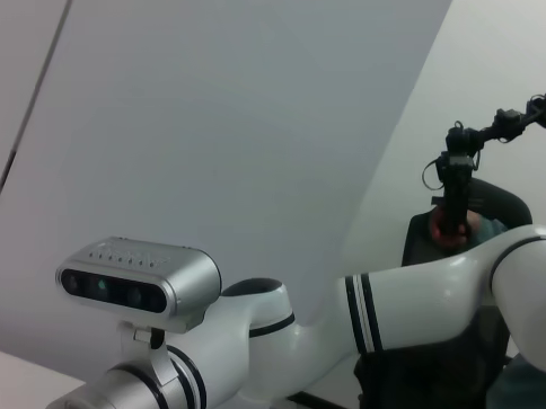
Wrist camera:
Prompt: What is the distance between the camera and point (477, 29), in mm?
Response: 2412 mm.

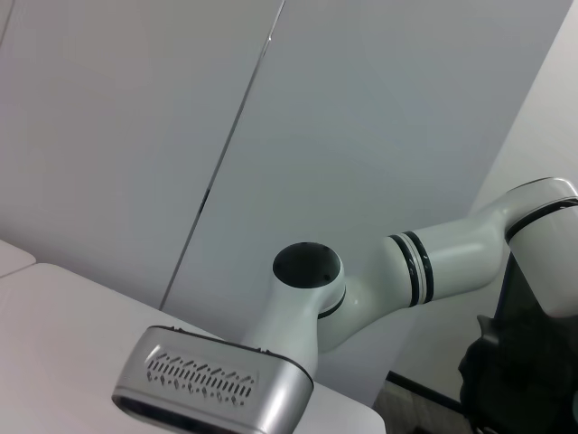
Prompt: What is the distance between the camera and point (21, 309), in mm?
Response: 715 mm.

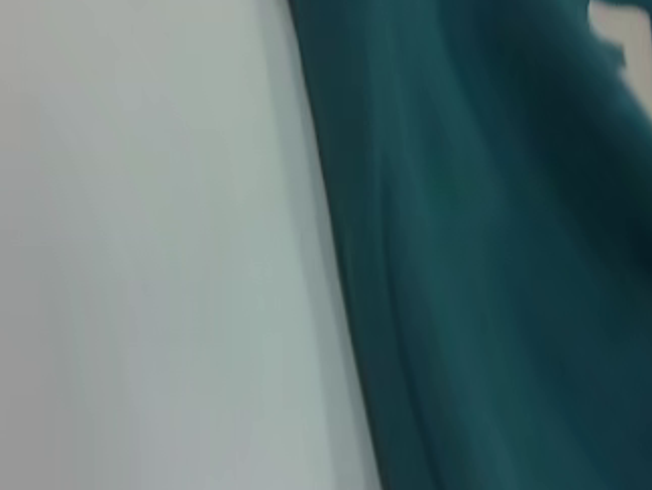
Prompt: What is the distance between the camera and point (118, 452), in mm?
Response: 172 mm.

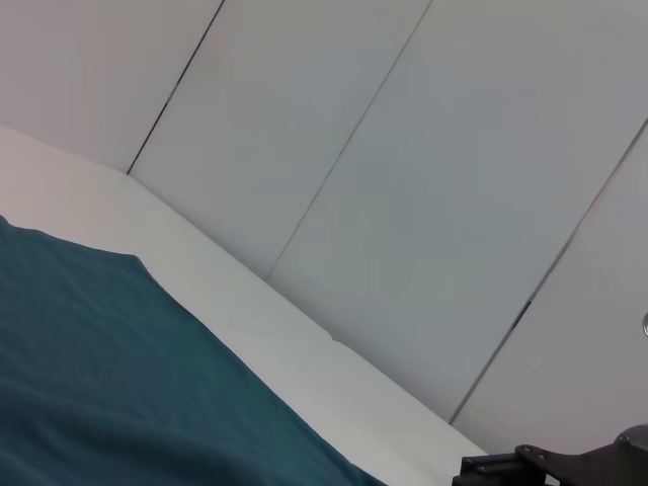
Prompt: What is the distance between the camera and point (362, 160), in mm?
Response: 1007 mm.

